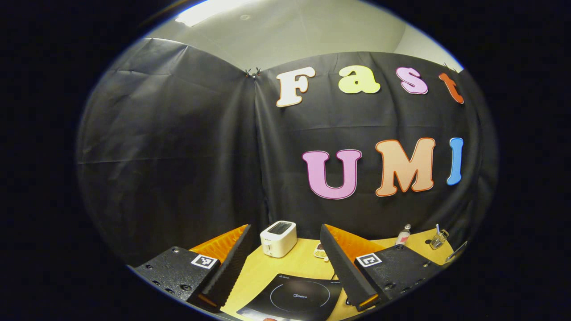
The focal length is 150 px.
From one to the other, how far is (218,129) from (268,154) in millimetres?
357

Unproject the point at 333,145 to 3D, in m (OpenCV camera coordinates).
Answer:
(0.236, -0.099, 0.681)

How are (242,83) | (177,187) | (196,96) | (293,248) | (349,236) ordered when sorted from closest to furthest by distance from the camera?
(349,236)
(177,187)
(196,96)
(293,248)
(242,83)

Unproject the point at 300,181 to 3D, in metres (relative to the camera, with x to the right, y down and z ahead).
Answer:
(0.084, 0.118, 0.780)

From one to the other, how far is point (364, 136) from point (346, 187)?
0.981 ft

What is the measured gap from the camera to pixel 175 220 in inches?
14.69

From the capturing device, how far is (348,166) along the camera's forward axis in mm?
650

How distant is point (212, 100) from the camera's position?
57.9 cm

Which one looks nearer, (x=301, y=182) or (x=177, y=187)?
(x=177, y=187)

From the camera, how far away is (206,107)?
0.552m

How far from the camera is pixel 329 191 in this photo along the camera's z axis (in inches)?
27.84

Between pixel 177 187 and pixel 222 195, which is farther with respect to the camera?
pixel 222 195

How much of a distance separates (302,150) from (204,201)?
1.840ft

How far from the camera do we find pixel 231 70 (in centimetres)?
69.8

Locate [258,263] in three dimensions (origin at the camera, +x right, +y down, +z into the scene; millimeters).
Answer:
(-132, 543, 511)

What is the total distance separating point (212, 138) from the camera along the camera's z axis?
1.901ft

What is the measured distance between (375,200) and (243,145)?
0.783 m

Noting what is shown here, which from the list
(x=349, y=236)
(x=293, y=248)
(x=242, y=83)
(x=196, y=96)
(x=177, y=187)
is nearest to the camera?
(x=349, y=236)

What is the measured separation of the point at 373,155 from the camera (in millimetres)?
587

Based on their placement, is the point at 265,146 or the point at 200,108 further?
the point at 265,146

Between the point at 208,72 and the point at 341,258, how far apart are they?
908 millimetres

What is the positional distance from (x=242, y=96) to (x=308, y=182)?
2.385ft

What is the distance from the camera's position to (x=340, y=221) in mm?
687
